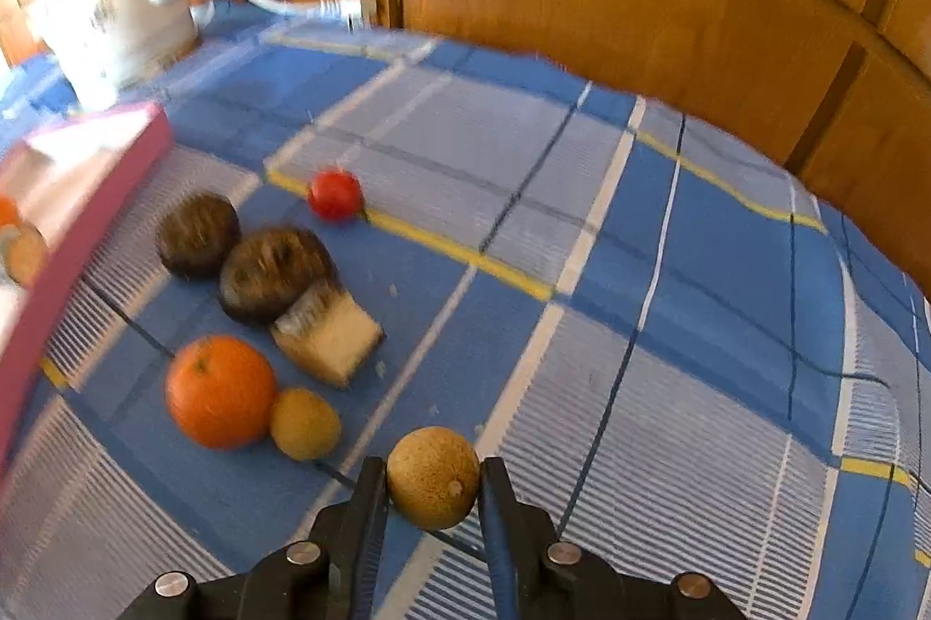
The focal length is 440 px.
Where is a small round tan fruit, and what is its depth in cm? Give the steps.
Position in the image: (433, 477)
Opposite edges: (387, 481), (479, 477)
Size in the image = √((479 - 387)² + (481 - 477)²) = 92 px
Actual size ≈ 2.4 cm
Depth = focal length × actual size / size in the image = 440 × 2.4 / 92 = 11.5 cm
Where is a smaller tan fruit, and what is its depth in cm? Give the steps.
Position in the image: (304, 424)
Opposite edges: (306, 389), (306, 461)
Size in the image = 461 - 389 = 72 px
Actual size ≈ 2.4 cm
Depth = focal length × actual size / size in the image = 440 × 2.4 / 72 = 14.7 cm
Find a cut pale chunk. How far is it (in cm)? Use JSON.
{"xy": [329, 335], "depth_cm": 14.2}
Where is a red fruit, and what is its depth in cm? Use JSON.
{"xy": [335, 195], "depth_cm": 18.8}
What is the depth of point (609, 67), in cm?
28.3
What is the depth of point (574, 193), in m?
0.214
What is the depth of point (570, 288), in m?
0.186
